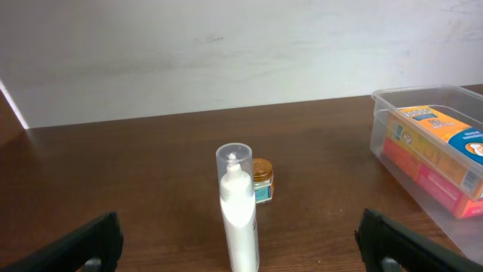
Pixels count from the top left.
Scanning the photo from its left edge to its right, does the centre come before or after the container near (428,154)?
Answer: Before.
Is the container near (428,154) closest to the right or left edge of the photo?
Answer: Right.
Relative to the small jar near (262,165), does the bottle near (234,153) belong to the foreground or the background of the shot?
Answer: The foreground.
